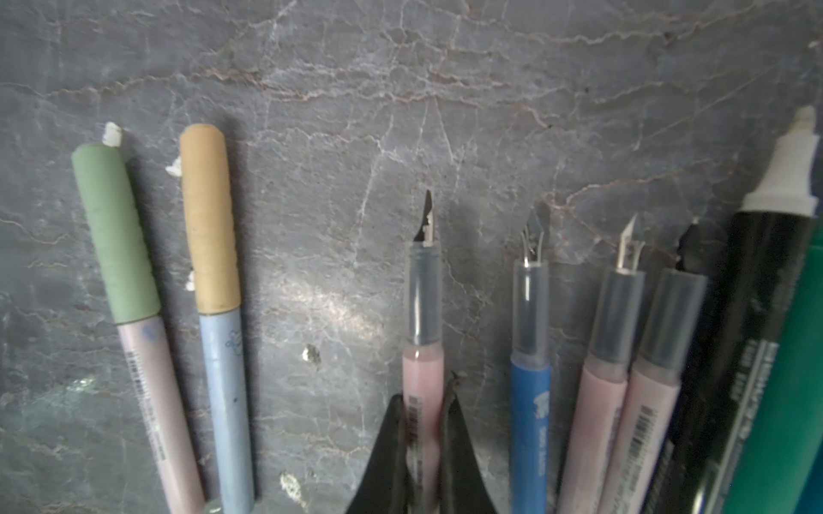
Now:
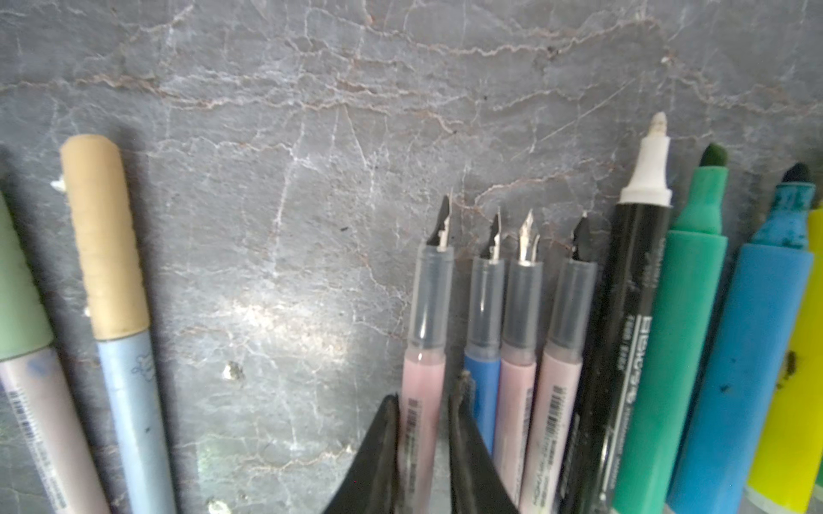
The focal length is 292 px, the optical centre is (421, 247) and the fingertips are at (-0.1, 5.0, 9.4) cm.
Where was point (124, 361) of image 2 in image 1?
[219, 335]
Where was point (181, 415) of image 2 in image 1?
[262, 390]
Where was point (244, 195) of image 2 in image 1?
[331, 185]
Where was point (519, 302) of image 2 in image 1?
[613, 313]
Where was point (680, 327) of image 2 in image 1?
[814, 360]
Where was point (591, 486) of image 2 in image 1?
out of view
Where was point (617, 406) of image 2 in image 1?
[726, 440]
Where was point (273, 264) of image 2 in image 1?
[354, 254]
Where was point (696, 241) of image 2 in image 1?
out of view
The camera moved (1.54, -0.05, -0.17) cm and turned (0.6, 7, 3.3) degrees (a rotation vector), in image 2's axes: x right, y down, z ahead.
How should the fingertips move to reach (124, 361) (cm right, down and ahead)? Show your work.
Match in image 1: (219, 335)
Lens distortion: small
Corrected for the turn = (219, 335) rotated by (-0.6, -7, -3.3) degrees = (167, 361)
Shift in x = 167 - 124 = 43 px
Pixels from centre = 167 - 421 = -254 px
Depth = (focal length * move right - pixels from centre * move ahead) / shift = (292 * 1.54 - (-254) * (-0.17)) / 43 = (449.68 - 43.18) / 43 = 406.5 / 43 = 9.5 cm
Right of the camera ≈ -9.7 cm
Down from the camera ≈ 3.5 cm
From the fingertips = (right, down, depth) - fingertips = (-9.7, 3.5, 9.5) - (-0.1, 5.0, 9.4) = (-9.6, -1.5, 0.1) cm
Between the fingers? no
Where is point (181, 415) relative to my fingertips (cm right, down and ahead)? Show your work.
Match in image 1: (262, 390)
Lens distortion: small
Corrected for the turn = (262, 390) rotated by (-0.6, -7, -3.3) degrees = (221, 416)
Shift in x = 221 - 181 = 40 px
Pixels from centre = 221 - 421 = -200 px
Depth = (focal length * move right - pixels from centre * move ahead) / shift = (292 * 1.54 - (-200) * (-0.17)) / 40 = (449.68 - 34) / 40 = 415.68 / 40 = 10.4 cm
Right of the camera ≈ -8.6 cm
Down from the camera ≈ 5.6 cm
From the fingertips = (right, down, depth) - fingertips = (-8.6, 5.6, 10.4) - (-0.1, 5.0, 9.4) = (-8.5, 0.6, 1.0) cm
Between the fingers? no
